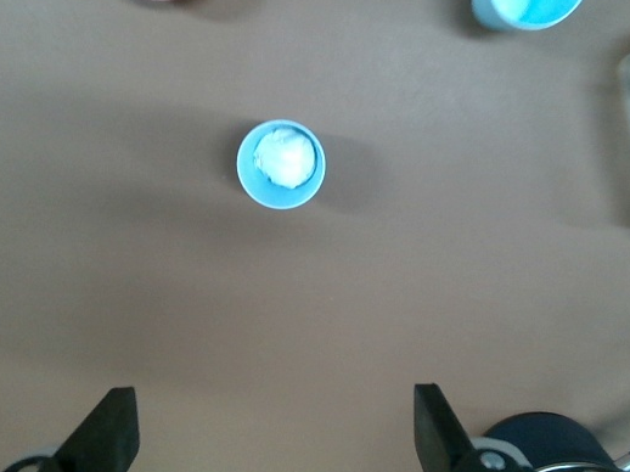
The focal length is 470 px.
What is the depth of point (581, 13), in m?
0.441
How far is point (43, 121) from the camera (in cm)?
48.7
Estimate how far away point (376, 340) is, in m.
0.539
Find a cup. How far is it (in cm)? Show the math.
Pixel: (274, 196)
Endpoints: (237, 164), (325, 164)
Span in pixels = 325 − 237 = 88 px
Physical span ≈ 8.3 cm
Depth = focal length × physical span / span in pixels = 470 × 8.3 / 88 = 44.3 cm
